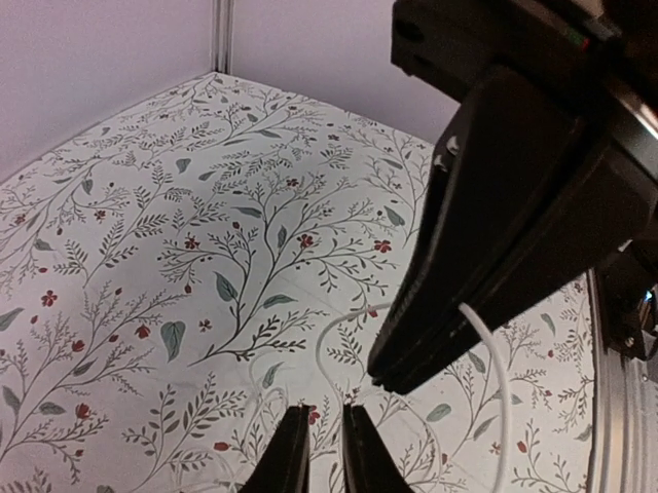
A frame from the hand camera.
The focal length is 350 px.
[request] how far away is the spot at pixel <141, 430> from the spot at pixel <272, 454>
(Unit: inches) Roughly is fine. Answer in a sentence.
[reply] A straight line from the spot at pixel <272, 454> to the spot at pixel <141, 430> would be 7 inches long.
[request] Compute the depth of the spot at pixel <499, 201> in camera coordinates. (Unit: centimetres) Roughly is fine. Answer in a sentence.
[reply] In camera coordinates, the spot at pixel <499, 201> has a depth of 6 centimetres.
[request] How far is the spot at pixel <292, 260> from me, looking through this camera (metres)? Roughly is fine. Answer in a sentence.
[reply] The spot at pixel <292, 260> lies at roughly 0.31 metres from the camera.
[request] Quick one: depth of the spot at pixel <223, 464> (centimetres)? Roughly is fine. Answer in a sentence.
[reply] In camera coordinates, the spot at pixel <223, 464> has a depth of 18 centimetres.
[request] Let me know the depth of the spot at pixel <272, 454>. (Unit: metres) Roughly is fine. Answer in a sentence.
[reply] The spot at pixel <272, 454> lies at roughly 0.07 metres from the camera.
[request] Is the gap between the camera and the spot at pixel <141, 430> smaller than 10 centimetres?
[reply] nope
